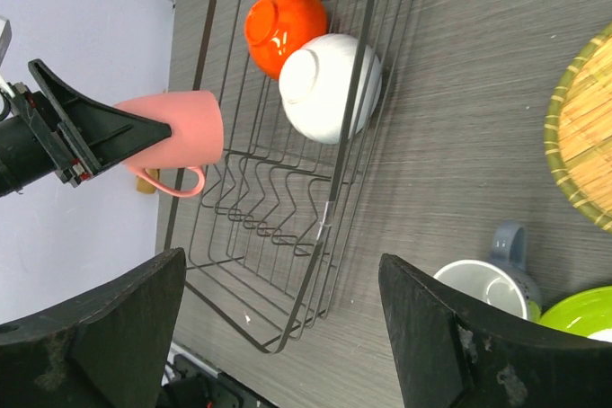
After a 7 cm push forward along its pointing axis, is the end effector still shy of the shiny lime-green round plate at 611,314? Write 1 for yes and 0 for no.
0
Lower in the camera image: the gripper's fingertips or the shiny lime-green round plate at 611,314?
the shiny lime-green round plate at 611,314
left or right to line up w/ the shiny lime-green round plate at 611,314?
right
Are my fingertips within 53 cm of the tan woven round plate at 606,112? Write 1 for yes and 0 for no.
1
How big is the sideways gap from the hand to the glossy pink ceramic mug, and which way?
left: 10 cm
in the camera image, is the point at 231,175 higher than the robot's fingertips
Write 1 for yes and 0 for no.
1
